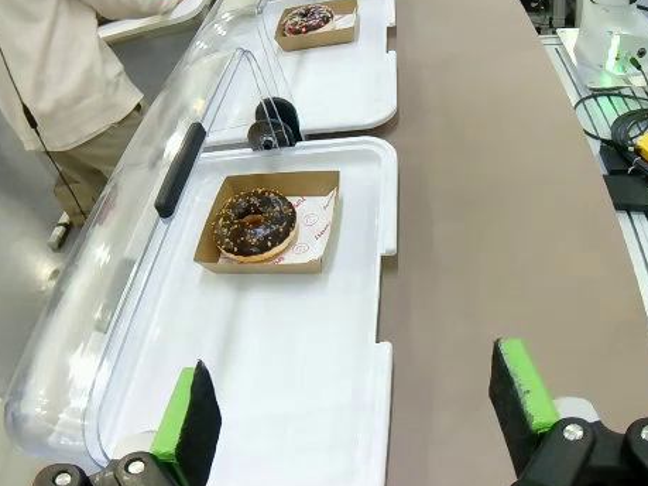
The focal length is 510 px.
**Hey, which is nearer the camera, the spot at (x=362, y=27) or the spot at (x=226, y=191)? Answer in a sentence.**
I'd say the spot at (x=226, y=191).

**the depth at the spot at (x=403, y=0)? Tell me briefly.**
Looks like 89.7 centimetres.

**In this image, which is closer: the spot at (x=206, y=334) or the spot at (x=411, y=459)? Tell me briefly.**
Going with the spot at (x=411, y=459).

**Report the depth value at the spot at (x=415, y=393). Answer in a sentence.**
I'd estimate 42.2 centimetres.

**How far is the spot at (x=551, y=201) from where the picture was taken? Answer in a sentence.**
The camera is 52.4 centimetres from the spot at (x=551, y=201).

